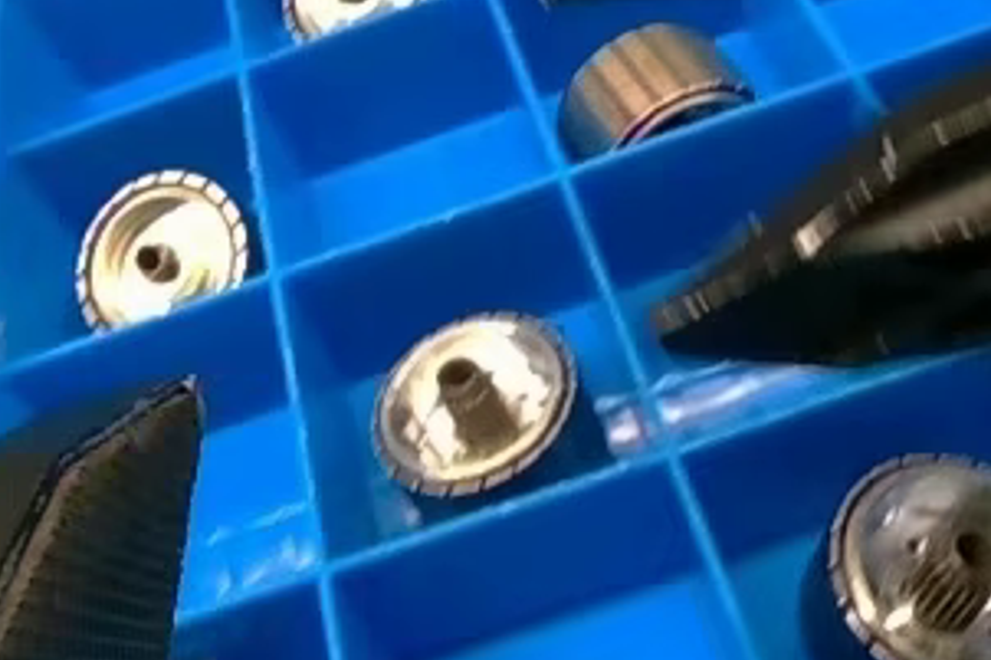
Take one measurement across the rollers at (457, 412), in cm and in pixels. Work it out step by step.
Real size ≈ 3.4 cm
Endpoints: (379, 452), (567, 358)
Size in the image = √((567 − 379)² + (452 − 358)²) = 210 px
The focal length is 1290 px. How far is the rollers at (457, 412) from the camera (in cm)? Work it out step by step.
Depth = focal length × real size / size in the image = 1290 × 3.4 / 210 = 20.9 cm
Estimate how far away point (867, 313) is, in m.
0.110
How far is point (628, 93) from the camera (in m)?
0.230
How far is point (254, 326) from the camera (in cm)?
22.0
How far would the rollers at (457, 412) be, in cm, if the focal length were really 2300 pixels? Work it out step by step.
Depth = focal length × real size / size in the image = 2300 × 3.4 / 210 = 37.2 cm
